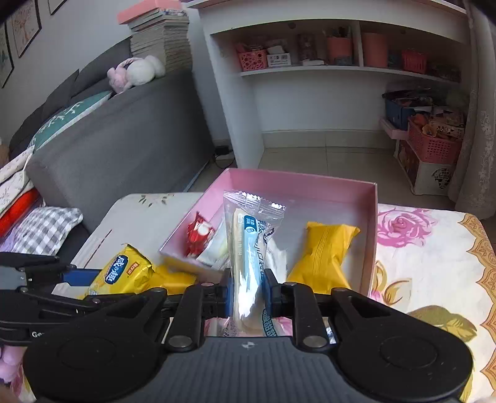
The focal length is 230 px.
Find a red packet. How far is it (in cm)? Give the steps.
Location: (198, 237)
Opposite edges: (186, 231), (207, 243)
Size in the image = √((207 - 186)² + (243 - 231)²) = 24 px
Real size ≈ 2.9 cm
Distance from the camera = focal length · real size / size in the image = 230 · 2.9 / 24 = 27.8 cm
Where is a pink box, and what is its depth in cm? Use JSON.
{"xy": [341, 185], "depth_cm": 32.1}
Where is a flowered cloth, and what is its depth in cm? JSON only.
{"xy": [434, 248], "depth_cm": 24.0}
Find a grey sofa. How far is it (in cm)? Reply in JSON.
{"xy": [123, 148], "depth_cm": 58.9}
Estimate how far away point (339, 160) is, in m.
0.994
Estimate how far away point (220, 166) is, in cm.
110.9
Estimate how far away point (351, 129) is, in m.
1.011
